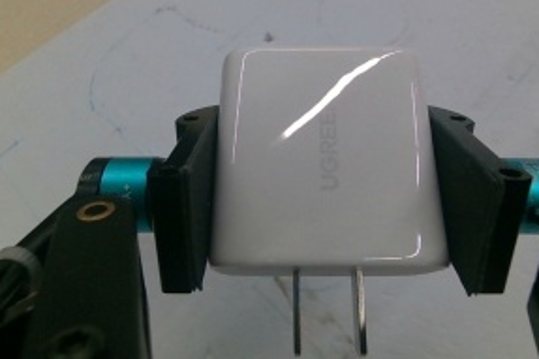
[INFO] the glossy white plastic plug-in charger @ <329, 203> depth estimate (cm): 8.9
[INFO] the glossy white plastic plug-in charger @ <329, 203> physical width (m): 0.049
